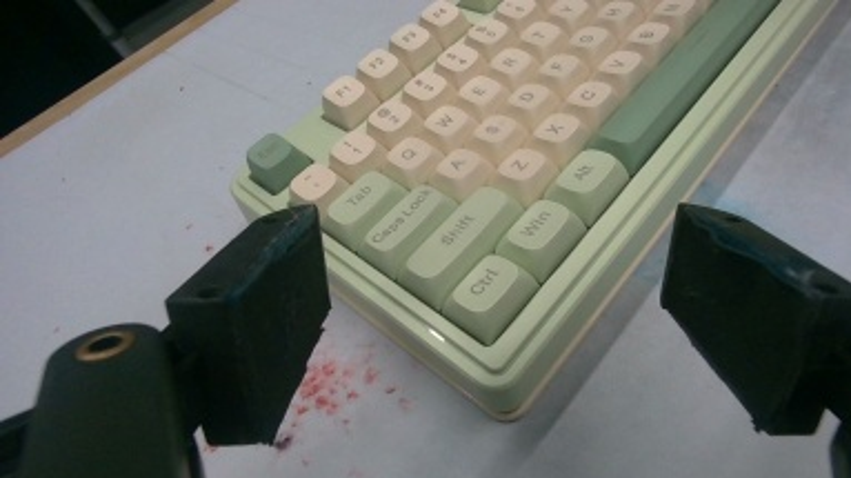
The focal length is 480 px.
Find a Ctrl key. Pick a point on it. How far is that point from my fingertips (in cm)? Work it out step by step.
Where the fingertips would meet: at (493, 246), depth ≈ 10.8 cm
Ctrl key: at (489, 292), depth ≈ 12.9 cm
Forward = object depth - fingertip depth = 12.9 - 10.8 = 2.1 cm
Right of the fingertips ≈ 0.0 cm
Down from the fingertips ≈ 1.1 cm
Total distance = sqrt(forward^2 + right^2 + down^2) = sqrt(2.1^2 + 0.0^2 + 1.1^2) = 2.4 cm
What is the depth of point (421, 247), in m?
0.142
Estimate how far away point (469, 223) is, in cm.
14.3
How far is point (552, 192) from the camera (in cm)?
14.6
